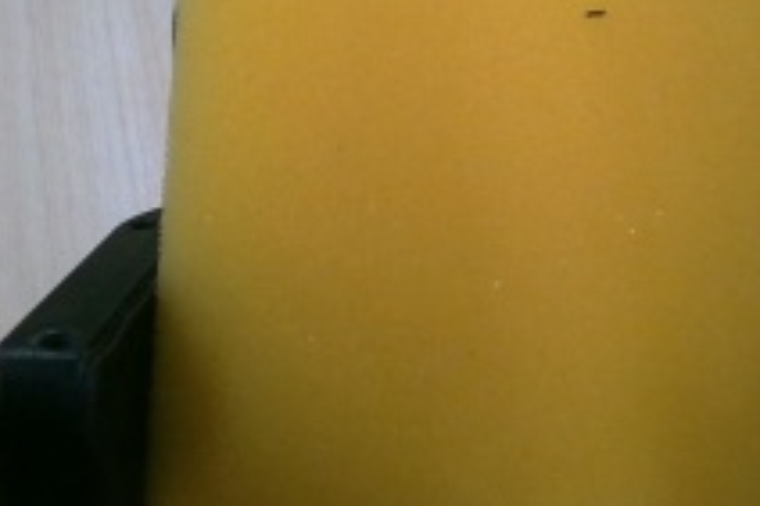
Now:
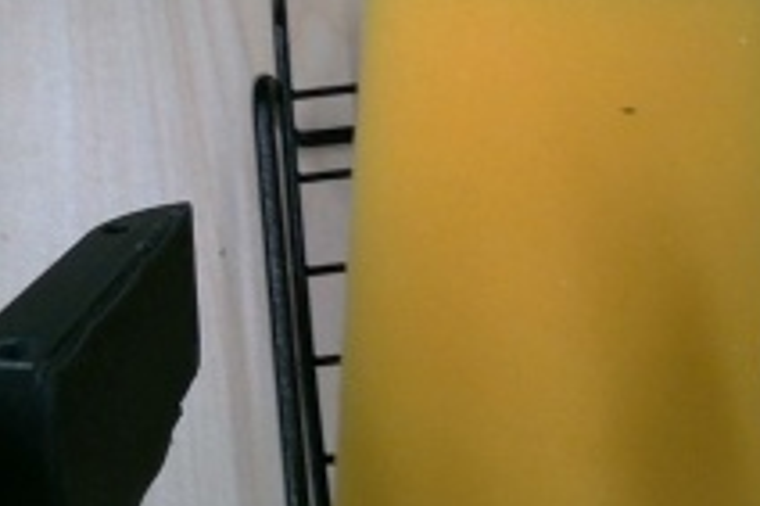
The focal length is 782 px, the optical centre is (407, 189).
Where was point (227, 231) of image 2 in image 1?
hidden
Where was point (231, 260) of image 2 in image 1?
hidden
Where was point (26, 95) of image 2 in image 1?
out of view
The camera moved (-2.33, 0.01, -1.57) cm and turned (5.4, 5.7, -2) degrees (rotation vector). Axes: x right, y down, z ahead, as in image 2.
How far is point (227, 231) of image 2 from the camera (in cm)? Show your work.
Match in image 1: hidden, so can't triangulate
Depth ≈ 18.5 cm
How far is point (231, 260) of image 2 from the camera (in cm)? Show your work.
Match in image 1: hidden, so can't triangulate
Depth ≈ 18.4 cm
